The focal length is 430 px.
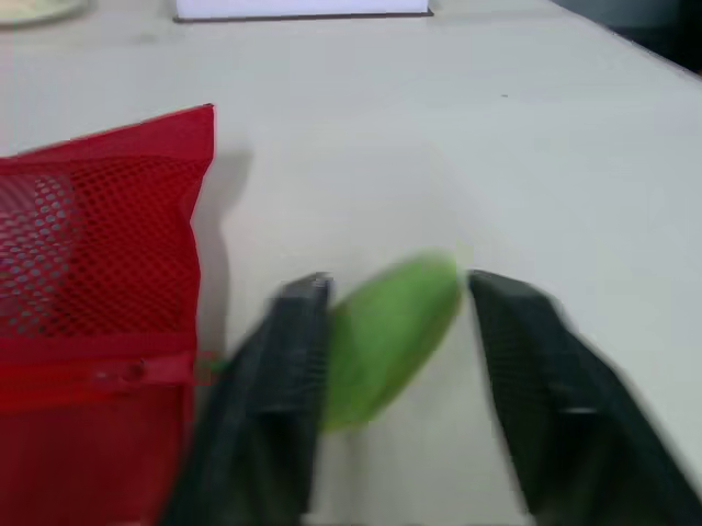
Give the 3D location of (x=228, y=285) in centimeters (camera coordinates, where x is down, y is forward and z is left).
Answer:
(1.0, 16.9, 4.9)

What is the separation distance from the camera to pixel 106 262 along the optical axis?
0.509 feet

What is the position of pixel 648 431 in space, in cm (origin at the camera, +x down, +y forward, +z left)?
(2.5, 6.3, -4.4)

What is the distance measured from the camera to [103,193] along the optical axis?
0.17 meters

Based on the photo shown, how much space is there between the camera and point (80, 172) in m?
0.17

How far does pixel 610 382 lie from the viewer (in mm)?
67

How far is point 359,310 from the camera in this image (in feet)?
0.34

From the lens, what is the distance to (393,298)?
0.11 metres

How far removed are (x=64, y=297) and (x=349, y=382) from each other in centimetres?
10.9

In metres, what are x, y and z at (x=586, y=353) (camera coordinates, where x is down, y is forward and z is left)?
(0.015, 0.069, -0.038)

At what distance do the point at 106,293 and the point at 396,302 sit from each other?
0.339ft

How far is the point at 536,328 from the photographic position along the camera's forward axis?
72mm

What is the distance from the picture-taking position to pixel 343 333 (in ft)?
0.33

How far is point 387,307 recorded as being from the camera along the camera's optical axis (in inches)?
4.12
